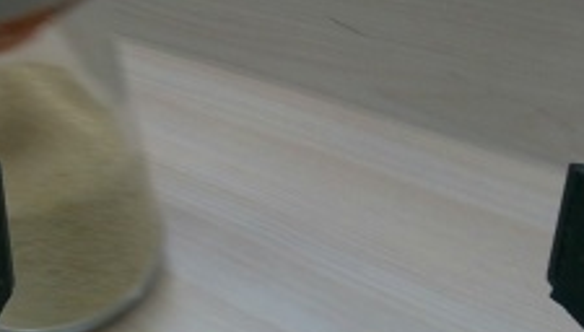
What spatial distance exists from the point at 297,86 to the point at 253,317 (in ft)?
0.490

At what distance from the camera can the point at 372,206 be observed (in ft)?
0.811

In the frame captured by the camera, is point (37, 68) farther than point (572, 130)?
No

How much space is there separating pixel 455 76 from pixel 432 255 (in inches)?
5.37

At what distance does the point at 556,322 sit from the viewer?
0.684 ft

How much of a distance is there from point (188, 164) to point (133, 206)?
8.0 cm

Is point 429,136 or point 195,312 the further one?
point 429,136

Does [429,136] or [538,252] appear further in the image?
[429,136]

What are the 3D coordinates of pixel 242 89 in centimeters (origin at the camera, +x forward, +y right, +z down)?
(31.2, -2.8, -4.3)

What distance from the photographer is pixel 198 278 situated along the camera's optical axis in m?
0.214

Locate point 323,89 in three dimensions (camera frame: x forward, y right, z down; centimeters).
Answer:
(31.4, 1.6, -4.2)

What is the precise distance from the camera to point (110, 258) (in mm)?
181

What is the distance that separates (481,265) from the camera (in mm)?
226

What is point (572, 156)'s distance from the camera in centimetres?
27.7

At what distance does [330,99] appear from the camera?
0.307 metres

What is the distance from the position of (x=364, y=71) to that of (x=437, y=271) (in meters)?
0.143

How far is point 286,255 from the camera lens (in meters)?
0.225
